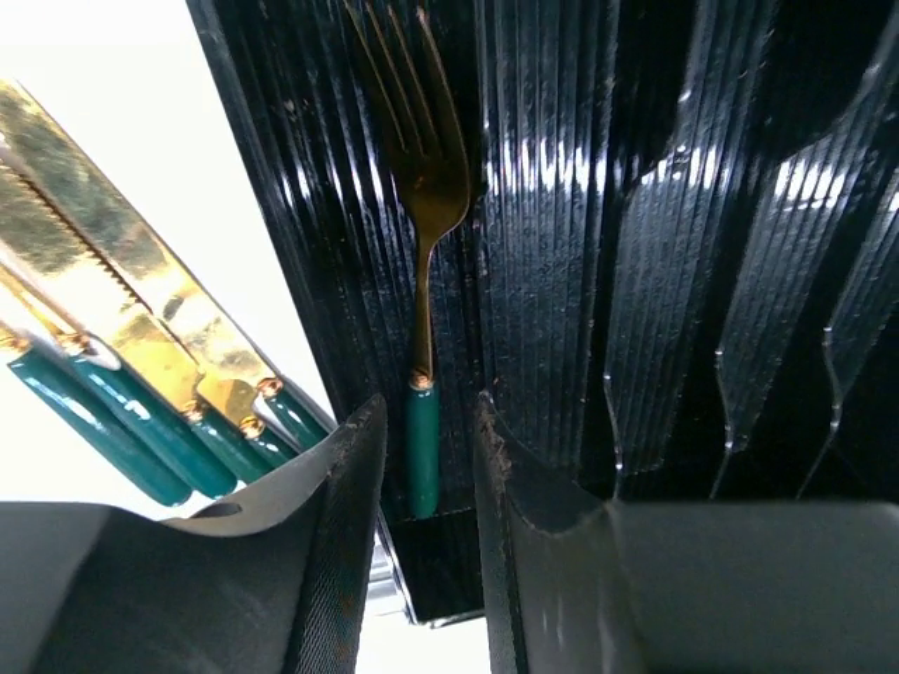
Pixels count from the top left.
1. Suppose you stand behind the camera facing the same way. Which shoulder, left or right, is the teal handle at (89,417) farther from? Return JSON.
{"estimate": "right"}
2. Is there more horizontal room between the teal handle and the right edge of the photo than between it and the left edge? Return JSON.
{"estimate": "yes"}
